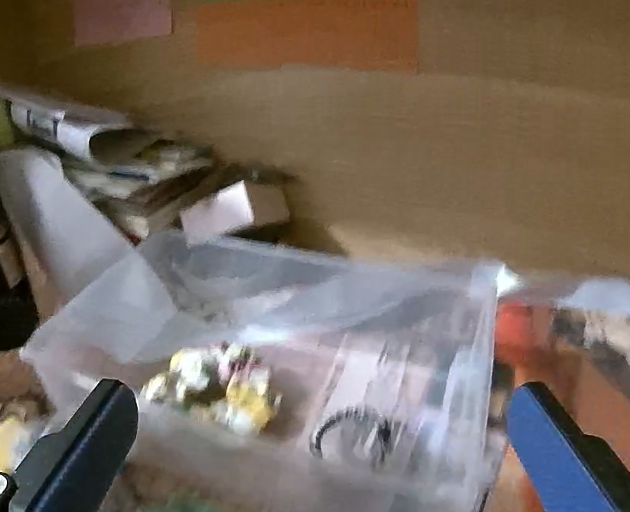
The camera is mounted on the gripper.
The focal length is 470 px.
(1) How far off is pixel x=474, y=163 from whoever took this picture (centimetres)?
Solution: 35.9
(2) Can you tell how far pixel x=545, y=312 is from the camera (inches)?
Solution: 15.1
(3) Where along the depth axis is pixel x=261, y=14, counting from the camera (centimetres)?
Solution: 37.0
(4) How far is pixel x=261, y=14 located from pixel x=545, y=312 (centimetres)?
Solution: 36.2
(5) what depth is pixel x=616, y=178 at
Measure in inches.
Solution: 12.3
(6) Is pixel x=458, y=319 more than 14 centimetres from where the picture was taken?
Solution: Yes.
